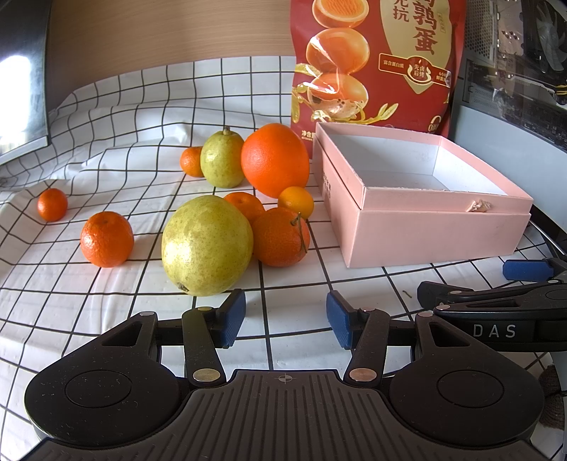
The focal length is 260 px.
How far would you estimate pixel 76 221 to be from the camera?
250 millimetres

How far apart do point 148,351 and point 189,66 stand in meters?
0.44

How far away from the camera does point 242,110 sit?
0.40 meters

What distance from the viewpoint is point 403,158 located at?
343mm

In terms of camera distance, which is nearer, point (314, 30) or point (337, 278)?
point (337, 278)

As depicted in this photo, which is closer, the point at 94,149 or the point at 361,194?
the point at 361,194

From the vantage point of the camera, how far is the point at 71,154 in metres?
0.34

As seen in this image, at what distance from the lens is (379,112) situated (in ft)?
1.04

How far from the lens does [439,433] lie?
37 millimetres

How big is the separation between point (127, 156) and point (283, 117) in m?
0.26

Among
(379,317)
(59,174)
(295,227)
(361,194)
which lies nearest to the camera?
(379,317)

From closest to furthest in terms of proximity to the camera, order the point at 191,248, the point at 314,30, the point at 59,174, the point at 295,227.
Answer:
the point at 191,248
the point at 295,227
the point at 314,30
the point at 59,174

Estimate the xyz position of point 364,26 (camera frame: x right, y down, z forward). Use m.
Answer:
(0.107, -0.276, 0.260)

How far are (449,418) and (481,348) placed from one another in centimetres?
3.2

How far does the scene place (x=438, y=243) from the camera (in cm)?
18.8

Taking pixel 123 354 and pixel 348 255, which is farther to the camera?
pixel 348 255

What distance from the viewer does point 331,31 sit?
275 millimetres

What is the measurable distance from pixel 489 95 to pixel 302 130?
34.3 centimetres

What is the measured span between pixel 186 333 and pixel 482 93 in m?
0.53

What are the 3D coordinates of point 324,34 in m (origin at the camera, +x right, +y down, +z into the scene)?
(0.053, -0.269, 0.280)

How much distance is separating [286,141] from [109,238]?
181 millimetres

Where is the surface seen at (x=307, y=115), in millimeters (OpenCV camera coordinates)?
(33, -174, 362)

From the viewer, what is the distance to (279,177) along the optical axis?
0.820ft
